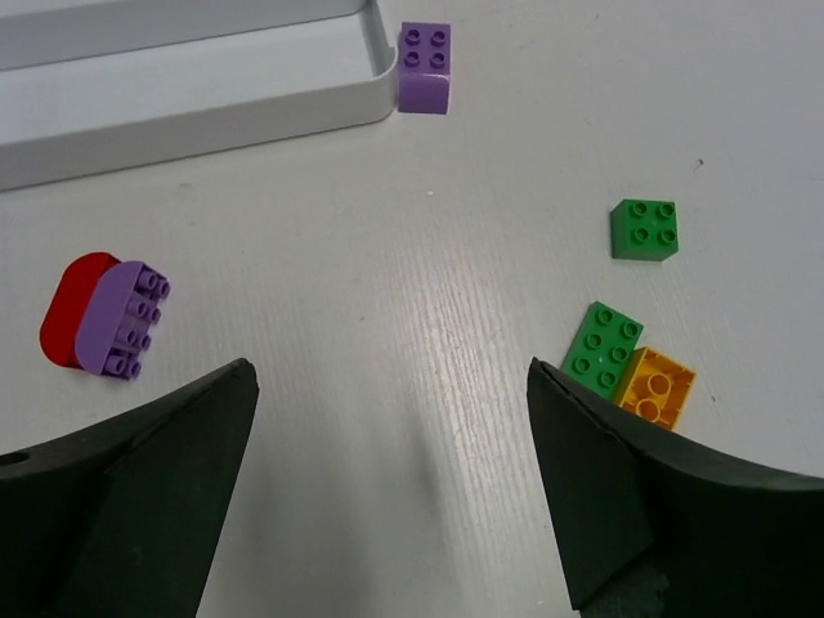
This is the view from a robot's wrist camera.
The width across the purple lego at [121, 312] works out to 3.2 cm.
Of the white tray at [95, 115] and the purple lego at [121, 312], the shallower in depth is the purple lego.
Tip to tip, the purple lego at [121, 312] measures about 6.1 cm.
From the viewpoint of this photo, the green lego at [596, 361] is 28.7 cm away.
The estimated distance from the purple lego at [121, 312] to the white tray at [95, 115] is 14.6 cm.
